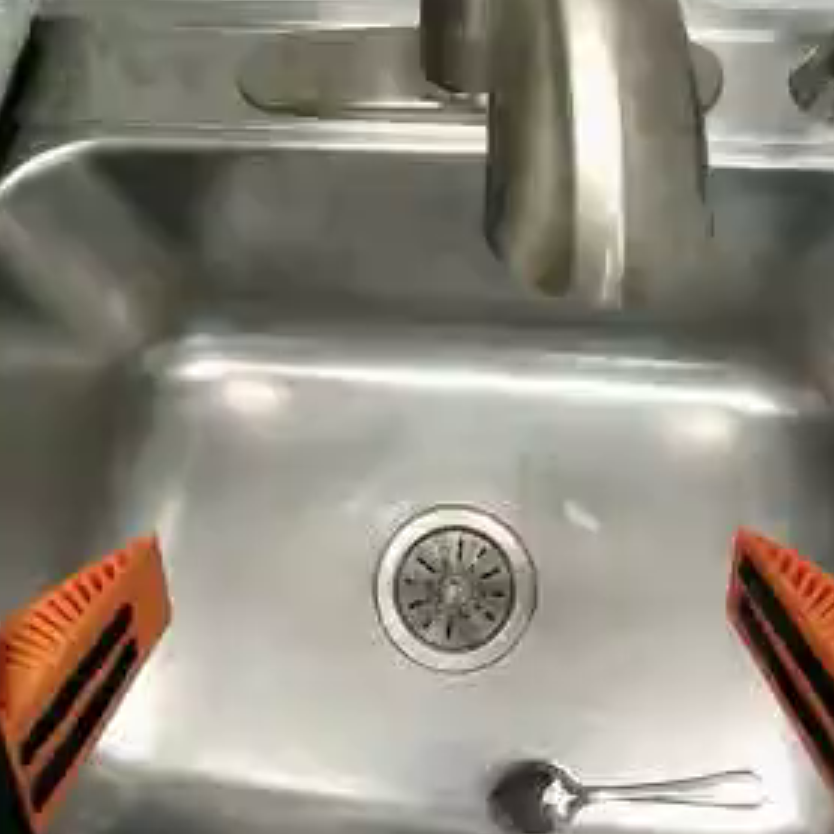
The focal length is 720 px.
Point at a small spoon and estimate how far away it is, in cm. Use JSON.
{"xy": [673, 790], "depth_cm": 44.8}
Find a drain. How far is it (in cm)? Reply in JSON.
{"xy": [457, 592], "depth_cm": 51.3}
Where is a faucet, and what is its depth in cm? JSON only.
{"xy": [592, 61], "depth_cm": 14.5}
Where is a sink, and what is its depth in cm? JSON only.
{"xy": [310, 511], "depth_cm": 52.8}
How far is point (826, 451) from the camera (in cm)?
47.5
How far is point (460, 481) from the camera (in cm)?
53.1
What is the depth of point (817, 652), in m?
0.138
